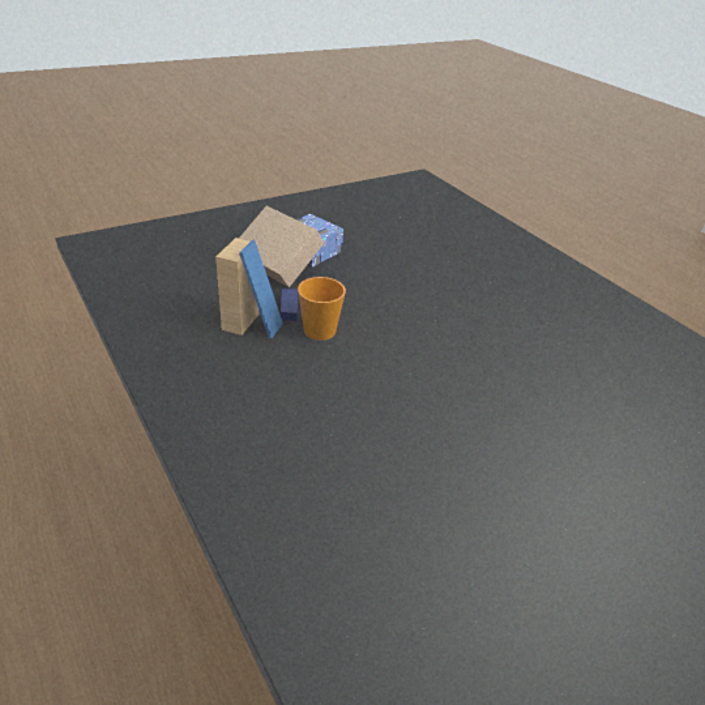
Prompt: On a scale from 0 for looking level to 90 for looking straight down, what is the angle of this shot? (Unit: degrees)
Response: about 39°

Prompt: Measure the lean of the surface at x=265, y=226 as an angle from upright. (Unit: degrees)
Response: about 59°

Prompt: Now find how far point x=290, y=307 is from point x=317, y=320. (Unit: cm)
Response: about 9.9 cm

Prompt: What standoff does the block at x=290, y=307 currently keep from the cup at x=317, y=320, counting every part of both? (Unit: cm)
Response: about 2.0 cm

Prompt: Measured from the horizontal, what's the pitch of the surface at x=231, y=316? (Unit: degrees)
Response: about 90°

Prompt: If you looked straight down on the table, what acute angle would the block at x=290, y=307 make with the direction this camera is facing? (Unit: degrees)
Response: about 7°

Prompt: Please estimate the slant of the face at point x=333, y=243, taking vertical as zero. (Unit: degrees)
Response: about 0°

